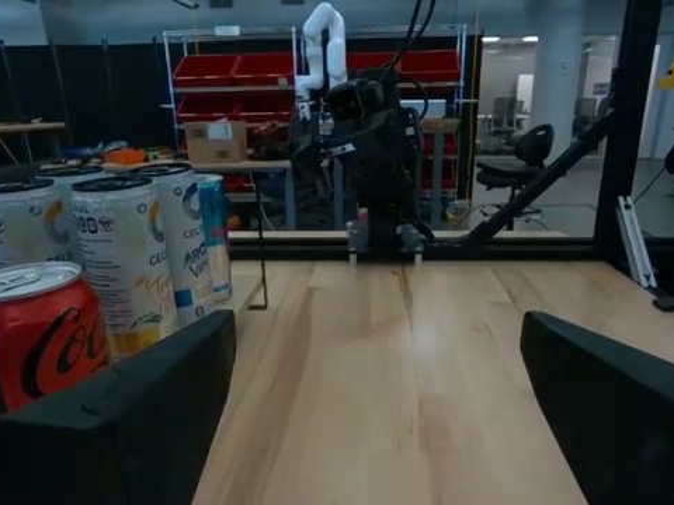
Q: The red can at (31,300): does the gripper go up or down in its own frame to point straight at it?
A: down
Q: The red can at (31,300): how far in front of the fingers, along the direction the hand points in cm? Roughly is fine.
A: 10 centimeters
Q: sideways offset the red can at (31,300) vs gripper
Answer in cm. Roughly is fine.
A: left 16 centimeters
